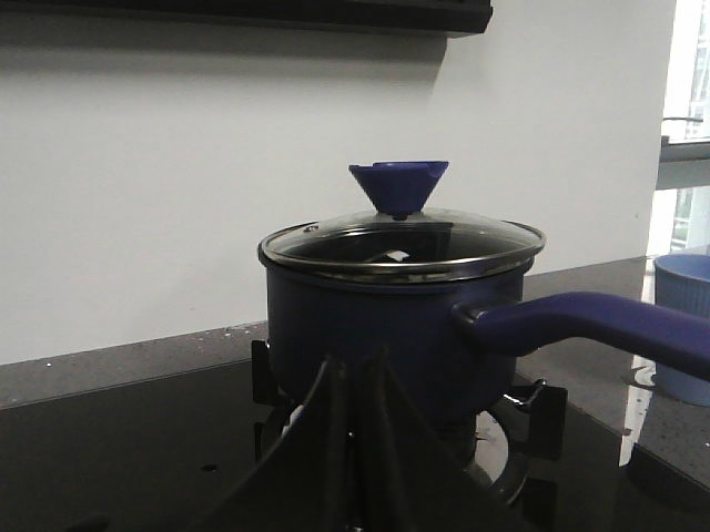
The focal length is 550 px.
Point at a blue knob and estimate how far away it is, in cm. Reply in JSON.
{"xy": [397, 183], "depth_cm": 30.7}
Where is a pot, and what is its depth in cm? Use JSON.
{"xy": [366, 320], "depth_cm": 27.0}
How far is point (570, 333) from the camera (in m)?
0.218
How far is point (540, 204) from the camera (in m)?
0.738
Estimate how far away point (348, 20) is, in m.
0.504
